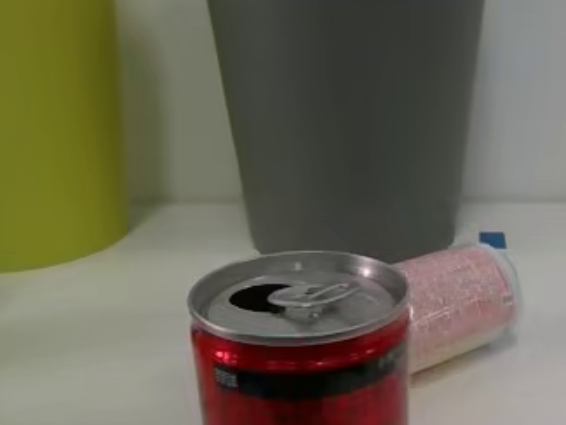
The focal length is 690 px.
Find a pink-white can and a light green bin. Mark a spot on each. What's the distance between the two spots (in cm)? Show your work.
Pink-white can: pixel (457, 300), depth ≈ 31.5 cm
Light green bin: pixel (14, 87), depth ≈ 44.1 cm
Offset in the image plane ≈ 29.6 cm
Depth offset = 44.1 − 31.5 = 12.6 cm
Total distance = √(offset in the image plane² + depth offset²) = √(29.6² + 12.6²) = 32.2 cm
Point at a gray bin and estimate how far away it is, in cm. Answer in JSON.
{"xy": [349, 63], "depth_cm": 40.4}
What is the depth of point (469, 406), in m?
0.306
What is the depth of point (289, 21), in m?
0.396
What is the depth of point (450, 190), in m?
0.479
